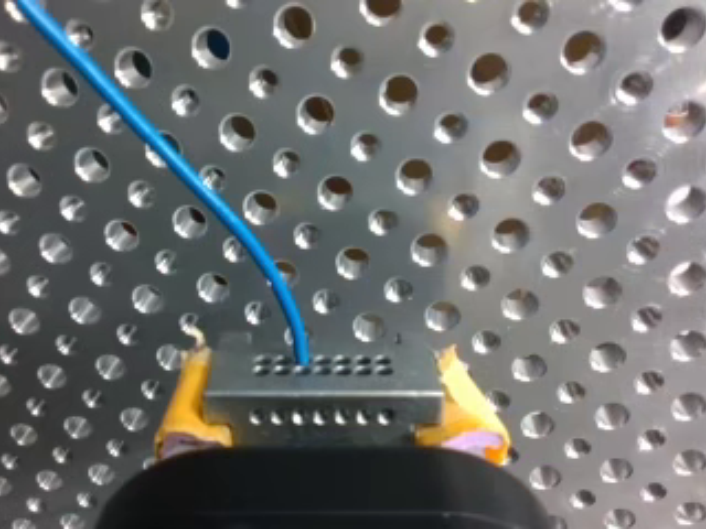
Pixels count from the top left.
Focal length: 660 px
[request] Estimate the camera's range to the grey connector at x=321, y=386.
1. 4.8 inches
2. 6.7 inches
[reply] 1
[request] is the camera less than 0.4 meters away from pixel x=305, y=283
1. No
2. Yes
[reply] 2
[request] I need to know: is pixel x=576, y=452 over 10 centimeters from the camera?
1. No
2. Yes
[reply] 2
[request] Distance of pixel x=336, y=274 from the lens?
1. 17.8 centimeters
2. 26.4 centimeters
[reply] 1
